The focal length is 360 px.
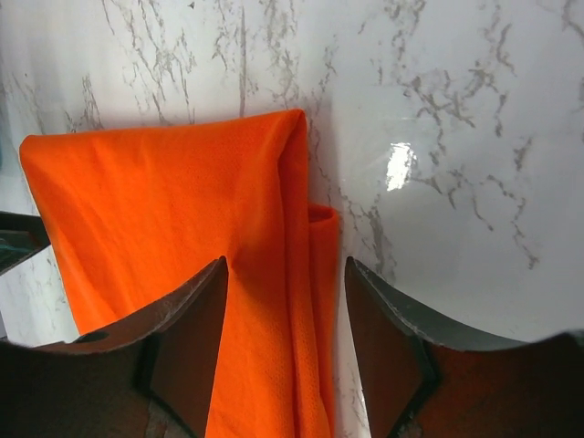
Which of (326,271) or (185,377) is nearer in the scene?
(185,377)

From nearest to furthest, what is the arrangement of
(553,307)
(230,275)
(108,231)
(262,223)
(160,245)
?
(553,307) < (262,223) < (230,275) < (160,245) < (108,231)

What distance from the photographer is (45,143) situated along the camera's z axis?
0.24m

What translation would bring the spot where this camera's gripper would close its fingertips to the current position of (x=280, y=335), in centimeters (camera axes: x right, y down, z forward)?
(-0.2, 2.9, 0.4)

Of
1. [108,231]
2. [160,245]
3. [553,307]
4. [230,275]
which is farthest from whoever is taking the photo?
[108,231]

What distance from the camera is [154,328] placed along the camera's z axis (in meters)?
0.08

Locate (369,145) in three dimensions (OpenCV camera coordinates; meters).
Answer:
(0.030, -0.028, 0.135)

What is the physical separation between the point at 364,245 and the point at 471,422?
0.311ft

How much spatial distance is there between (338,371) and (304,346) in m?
0.03

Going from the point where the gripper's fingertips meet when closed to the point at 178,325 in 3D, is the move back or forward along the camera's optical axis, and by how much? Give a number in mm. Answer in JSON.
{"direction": "back", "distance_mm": 64}

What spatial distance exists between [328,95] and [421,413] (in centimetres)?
11.3

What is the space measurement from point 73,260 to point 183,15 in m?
0.19

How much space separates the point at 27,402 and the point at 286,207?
0.11 metres

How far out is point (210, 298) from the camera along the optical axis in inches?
4.55

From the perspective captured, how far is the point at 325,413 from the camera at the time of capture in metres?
0.16

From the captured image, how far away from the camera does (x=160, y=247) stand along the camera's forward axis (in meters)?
0.20

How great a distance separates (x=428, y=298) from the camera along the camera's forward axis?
0.445 ft

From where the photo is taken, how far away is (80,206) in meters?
0.24

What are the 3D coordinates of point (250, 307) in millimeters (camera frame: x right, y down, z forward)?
(-17, 39, 157)

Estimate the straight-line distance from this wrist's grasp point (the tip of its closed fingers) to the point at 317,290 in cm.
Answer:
1.7

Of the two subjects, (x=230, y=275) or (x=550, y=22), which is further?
(x=230, y=275)

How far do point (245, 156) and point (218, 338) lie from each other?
7.2 centimetres

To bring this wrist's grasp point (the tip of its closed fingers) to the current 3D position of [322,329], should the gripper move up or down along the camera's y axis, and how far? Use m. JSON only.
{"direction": "down", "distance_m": 0.028}

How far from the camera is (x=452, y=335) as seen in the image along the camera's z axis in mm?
74

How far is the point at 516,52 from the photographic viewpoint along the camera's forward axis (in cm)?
10.1

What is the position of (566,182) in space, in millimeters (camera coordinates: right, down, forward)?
(79, -11, 101)

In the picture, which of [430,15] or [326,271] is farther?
[326,271]
